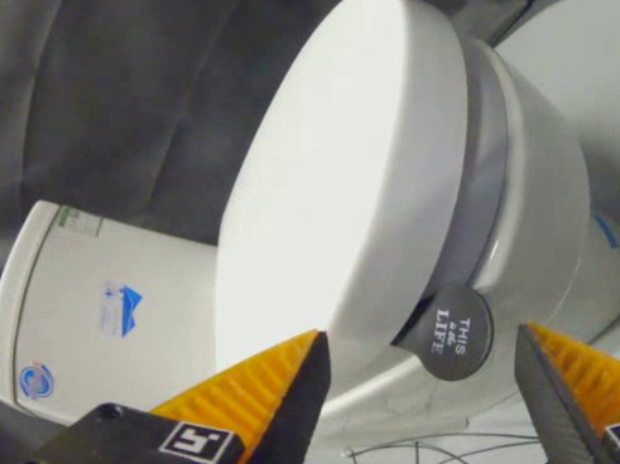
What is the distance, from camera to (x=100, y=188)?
3.425ft

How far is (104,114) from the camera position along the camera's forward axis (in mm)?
897

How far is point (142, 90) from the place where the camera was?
88.1cm

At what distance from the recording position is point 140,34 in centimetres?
77.4

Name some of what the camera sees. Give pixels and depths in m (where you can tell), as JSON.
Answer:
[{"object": "seat", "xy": [489, 156]}, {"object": "white tank", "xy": [97, 318], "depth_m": 0.471}, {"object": "toilet", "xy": [514, 217]}]

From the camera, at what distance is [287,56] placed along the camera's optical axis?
0.894 m

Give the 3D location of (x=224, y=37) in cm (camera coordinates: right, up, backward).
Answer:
(-22.9, 49.5, -83.0)

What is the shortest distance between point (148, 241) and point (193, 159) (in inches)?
20.42

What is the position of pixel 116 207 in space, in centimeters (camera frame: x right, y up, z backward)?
(-58.0, 5.6, -110.3)

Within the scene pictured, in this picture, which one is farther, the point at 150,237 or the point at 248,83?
the point at 248,83

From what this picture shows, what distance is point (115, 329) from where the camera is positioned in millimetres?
473

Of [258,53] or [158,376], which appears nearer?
[158,376]

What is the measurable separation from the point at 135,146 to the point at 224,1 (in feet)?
1.550

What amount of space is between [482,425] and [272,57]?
958 millimetres

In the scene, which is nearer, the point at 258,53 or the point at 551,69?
the point at 551,69

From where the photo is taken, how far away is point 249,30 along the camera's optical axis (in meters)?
0.828

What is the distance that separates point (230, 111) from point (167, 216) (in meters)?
0.418

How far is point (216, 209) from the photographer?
47.64 inches
